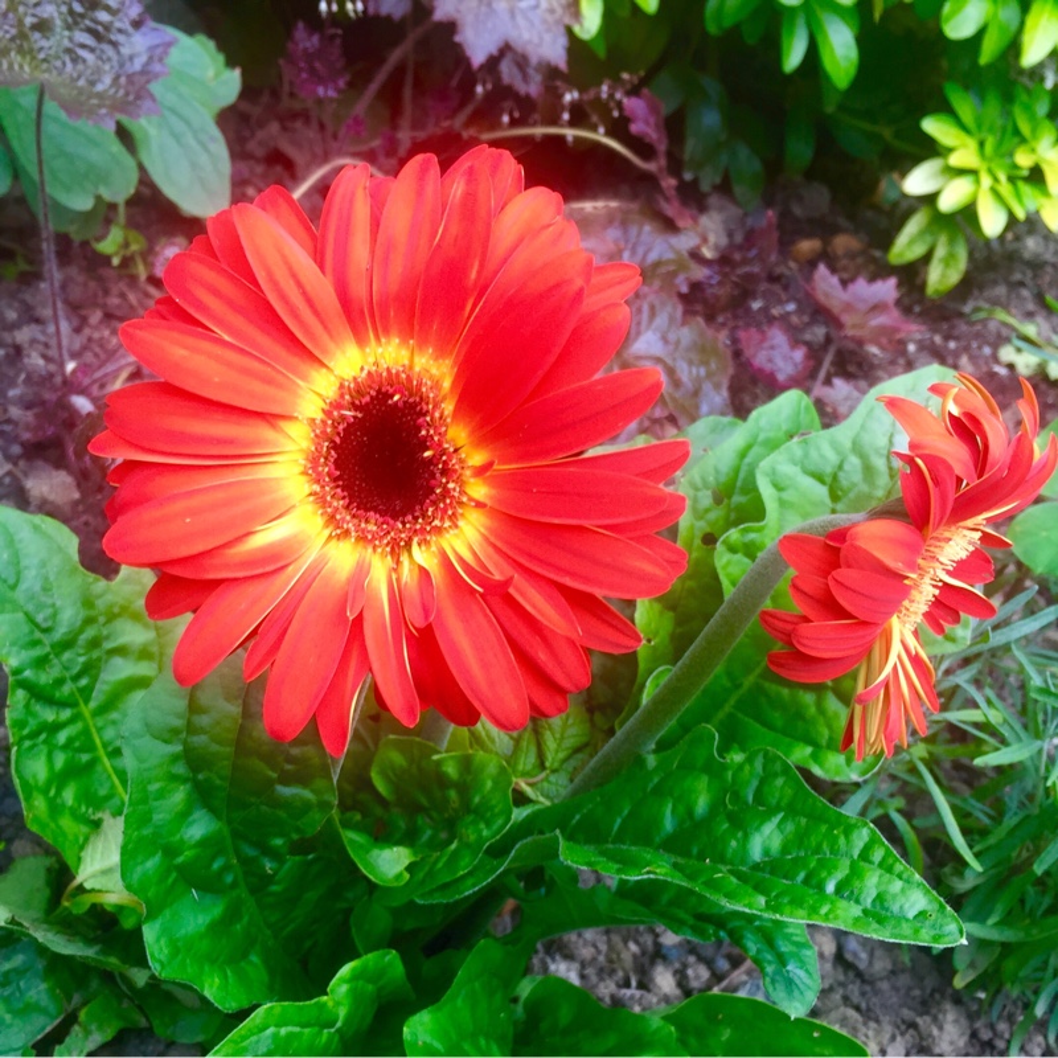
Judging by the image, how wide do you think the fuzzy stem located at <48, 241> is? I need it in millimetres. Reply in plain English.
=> Edge to edge, the fuzzy stem located at <48, 241> spans 3 mm.
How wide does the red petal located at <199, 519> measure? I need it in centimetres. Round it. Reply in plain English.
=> The width of the red petal located at <199, 519> is 1 cm.
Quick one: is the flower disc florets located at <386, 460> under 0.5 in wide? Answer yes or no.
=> no
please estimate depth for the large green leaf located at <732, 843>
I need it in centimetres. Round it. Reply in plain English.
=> The large green leaf located at <732, 843> has a depth from the camera of 28 cm.
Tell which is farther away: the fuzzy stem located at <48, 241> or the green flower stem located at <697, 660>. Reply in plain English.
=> Out of the fuzzy stem located at <48, 241> and the green flower stem located at <697, 660>, the one further from the camera is the fuzzy stem.
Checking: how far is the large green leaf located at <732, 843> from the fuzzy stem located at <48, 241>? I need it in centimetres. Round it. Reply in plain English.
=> From the large green leaf located at <732, 843> to the fuzzy stem located at <48, 241> it is 22 cm.
